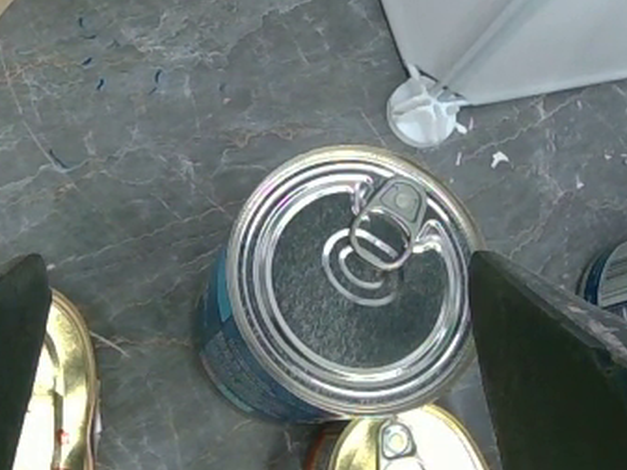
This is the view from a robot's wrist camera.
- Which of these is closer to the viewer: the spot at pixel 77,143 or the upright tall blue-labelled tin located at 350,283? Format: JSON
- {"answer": "upright tall blue-labelled tin located at 350,283"}
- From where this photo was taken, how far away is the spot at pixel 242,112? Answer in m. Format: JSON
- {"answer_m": 0.352}
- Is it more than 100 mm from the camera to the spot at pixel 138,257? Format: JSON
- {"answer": true}
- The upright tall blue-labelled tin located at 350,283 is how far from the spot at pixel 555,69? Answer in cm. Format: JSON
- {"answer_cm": 19.5}
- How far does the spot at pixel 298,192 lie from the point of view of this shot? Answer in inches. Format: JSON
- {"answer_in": 9.1}
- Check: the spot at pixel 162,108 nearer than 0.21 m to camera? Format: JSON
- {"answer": false}
